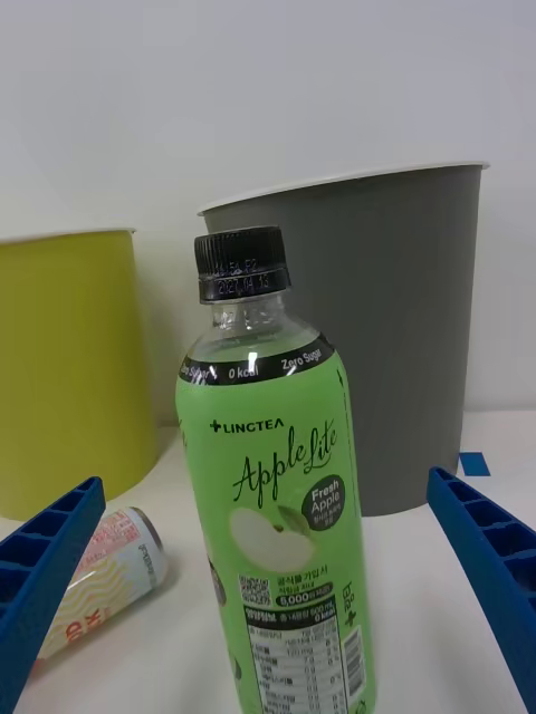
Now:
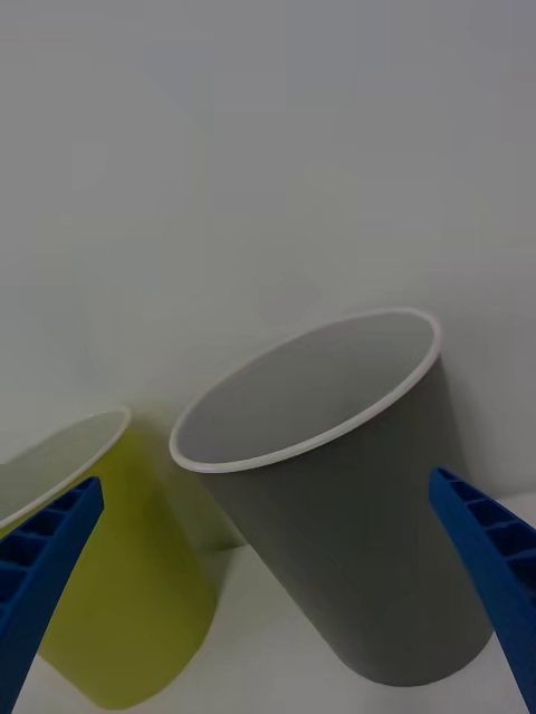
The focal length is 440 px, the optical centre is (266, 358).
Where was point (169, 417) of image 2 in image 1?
[162, 260]
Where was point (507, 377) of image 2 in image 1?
[498, 286]
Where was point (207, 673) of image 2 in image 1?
[141, 502]
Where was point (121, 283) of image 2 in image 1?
[162, 100]
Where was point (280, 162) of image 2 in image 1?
[360, 15]
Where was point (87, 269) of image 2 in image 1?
[131, 75]
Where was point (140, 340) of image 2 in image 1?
[160, 167]
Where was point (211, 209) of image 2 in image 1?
[279, 44]
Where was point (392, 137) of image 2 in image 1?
[467, 18]
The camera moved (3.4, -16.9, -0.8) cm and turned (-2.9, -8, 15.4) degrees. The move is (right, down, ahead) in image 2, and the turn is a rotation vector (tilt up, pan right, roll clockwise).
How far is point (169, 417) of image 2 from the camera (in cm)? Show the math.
Match in image 1: (162, 260)
Lens distortion: small
Without the rotation = (162, 260) rotated by (2.9, 8, -15.4) degrees = (199, 262)
Parallax in y = 262 − 417 = -155 px
Pixels from centre = 262 − 358 = -96 px
Depth = (focal length × move down − pixels from centre × move ahead) / parallax = (440 × (-16.9) − (-96) × (-0.8)) / (-155) = (-7436 − 76.8) / (-155) = -7512.8 / (-155) = 48.5 cm
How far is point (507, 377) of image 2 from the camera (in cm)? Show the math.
Match in image 1: (498, 286)
Lens distortion: small
Without the rotation = (498, 286) rotated by (2.9, 8, -15.4) degrees = (552, 182)
Parallax in y = 182 − 377 = -195 px
Pixels from centre = 182 − 358 = -176 px
Depth = (focal length × move down − pixels from centre × move ahead) / parallax = (440 × (-16.9) − (-176) × (-0.8)) / (-195) = (-7436 − 140.8) / (-195) = -7576.8 / (-195) = 38.9 cm
